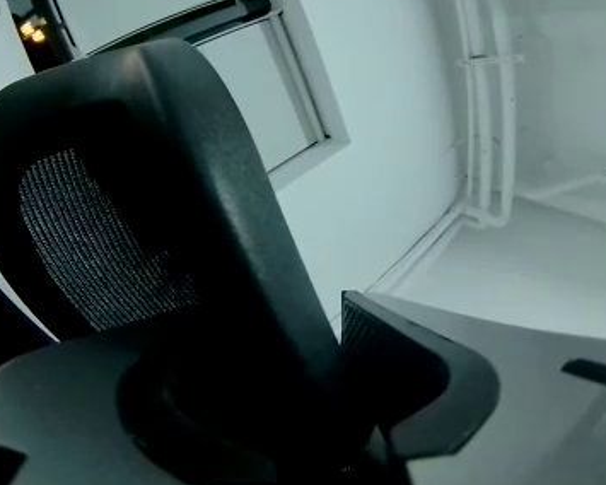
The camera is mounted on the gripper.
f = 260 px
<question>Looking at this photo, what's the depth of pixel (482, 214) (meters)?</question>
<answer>1.86 m</answer>
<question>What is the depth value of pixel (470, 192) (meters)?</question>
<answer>1.89 m</answer>
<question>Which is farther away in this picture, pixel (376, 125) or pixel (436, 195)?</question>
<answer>pixel (436, 195)</answer>
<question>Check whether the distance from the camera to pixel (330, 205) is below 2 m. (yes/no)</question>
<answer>yes</answer>
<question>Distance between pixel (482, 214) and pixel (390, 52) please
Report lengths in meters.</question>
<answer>1.49 m</answer>
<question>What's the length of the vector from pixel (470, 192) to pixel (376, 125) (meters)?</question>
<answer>1.21 m</answer>
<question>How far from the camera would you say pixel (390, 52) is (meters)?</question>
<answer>1.07 m</answer>
